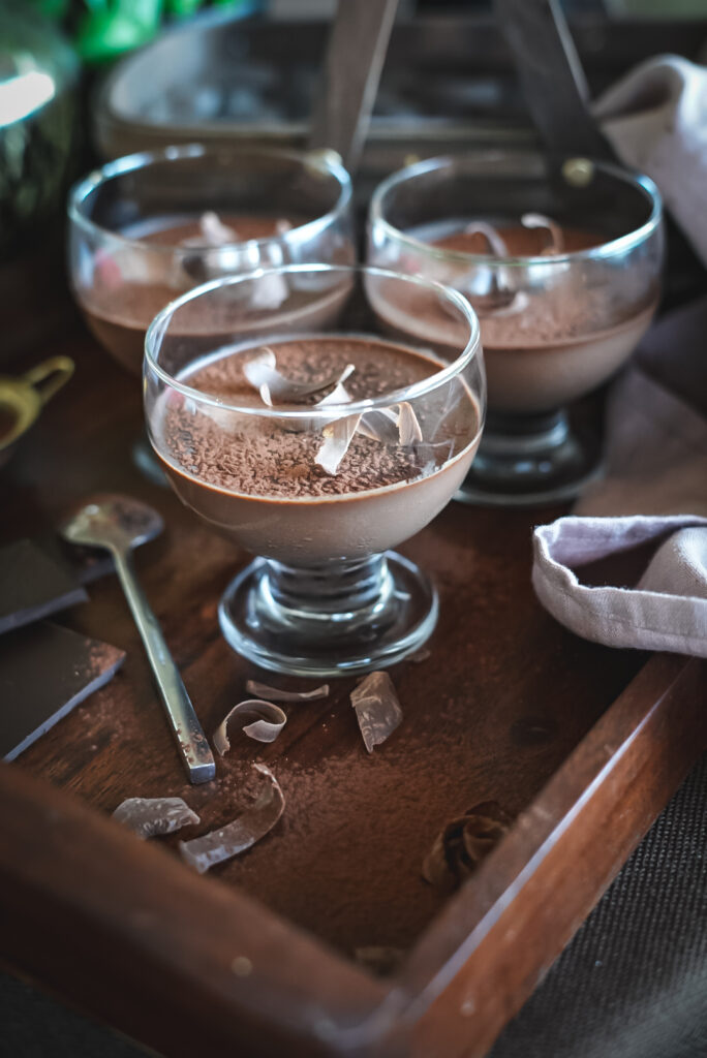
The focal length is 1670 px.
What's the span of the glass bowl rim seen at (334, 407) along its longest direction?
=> ~88 millimetres
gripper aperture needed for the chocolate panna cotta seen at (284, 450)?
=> ~84 millimetres
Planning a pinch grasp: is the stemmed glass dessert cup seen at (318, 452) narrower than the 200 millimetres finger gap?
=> Yes
